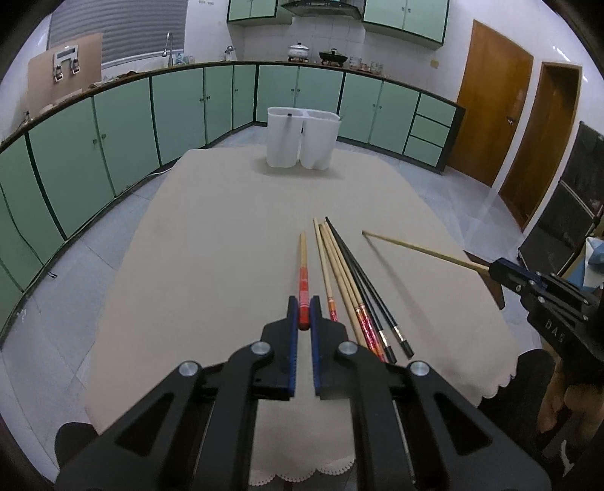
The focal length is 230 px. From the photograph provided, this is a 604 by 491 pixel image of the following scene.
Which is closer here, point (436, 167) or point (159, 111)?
point (159, 111)

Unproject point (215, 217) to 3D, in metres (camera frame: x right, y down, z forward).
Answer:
(-0.137, -0.048, 0.344)

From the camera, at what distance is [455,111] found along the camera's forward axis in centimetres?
153.6

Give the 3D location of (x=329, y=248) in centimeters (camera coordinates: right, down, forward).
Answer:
(3.7, 0.1, 31.8)

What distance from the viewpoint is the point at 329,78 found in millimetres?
1789

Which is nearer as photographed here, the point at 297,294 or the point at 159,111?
the point at 297,294

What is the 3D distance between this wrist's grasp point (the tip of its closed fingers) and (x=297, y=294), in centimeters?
13.5

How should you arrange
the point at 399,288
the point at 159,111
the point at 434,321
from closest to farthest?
1. the point at 434,321
2. the point at 399,288
3. the point at 159,111

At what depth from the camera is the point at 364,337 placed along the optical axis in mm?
226

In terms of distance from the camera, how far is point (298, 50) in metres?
1.806

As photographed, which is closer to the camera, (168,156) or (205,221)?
(205,221)

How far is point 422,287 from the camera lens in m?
0.290

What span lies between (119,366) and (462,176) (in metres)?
3.079

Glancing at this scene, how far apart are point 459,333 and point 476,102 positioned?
9.598ft

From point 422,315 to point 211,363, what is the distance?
0.821 feet

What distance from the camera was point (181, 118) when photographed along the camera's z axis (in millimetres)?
1342

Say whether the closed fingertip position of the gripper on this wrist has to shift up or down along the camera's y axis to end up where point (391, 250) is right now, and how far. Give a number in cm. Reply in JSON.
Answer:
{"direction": "up", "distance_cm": 3.1}

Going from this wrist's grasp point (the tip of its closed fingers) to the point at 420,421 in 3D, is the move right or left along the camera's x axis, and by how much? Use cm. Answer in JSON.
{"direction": "right", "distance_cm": 3.1}

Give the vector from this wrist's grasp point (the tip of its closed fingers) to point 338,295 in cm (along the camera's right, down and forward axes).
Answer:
(4.3, 2.2, 14.0)

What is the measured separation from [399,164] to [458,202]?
2.233 ft

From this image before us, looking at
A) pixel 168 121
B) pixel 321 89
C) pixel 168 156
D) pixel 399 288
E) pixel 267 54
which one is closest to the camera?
pixel 399 288

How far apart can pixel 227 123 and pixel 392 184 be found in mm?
1961

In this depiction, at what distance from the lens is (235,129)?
2093mm

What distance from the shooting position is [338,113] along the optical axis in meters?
2.015

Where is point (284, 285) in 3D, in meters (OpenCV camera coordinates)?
(-0.021, 0.044, 0.271)

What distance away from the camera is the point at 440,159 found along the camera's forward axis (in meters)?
1.921

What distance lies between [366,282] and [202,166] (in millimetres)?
423
